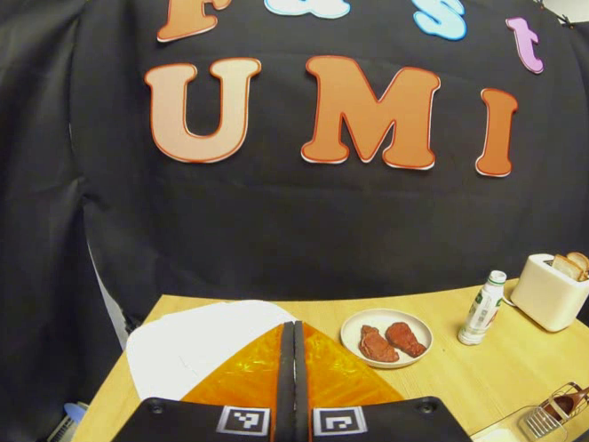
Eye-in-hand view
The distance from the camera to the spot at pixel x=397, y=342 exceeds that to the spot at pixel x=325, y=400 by 42.8 centimetres.
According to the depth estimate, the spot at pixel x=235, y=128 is 66.7 centimetres from the camera.
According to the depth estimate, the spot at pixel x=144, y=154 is 71.1 centimetres from the camera.
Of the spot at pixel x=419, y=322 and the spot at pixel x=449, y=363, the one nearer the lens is the spot at pixel x=449, y=363.
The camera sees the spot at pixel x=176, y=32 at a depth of 57.9 centimetres.
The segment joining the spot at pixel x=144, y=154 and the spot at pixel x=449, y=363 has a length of 95.2 centimetres.
